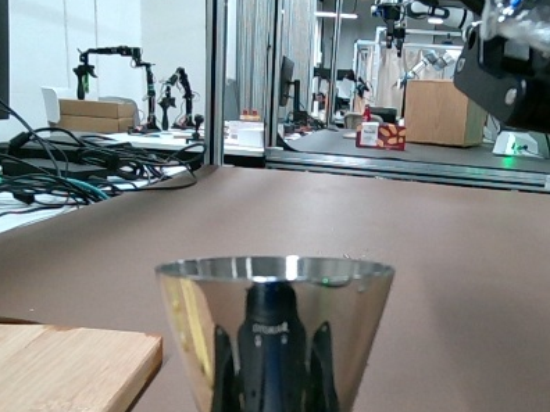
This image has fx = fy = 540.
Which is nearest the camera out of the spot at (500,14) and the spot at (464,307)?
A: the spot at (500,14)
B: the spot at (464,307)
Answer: A
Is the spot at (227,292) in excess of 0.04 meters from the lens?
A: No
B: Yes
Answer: B
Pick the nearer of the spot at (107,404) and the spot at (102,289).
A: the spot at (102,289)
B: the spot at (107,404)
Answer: B
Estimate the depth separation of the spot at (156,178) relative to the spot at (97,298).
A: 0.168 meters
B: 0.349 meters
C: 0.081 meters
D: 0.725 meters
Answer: D
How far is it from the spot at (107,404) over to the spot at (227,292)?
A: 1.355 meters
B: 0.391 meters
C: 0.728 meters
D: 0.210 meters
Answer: D
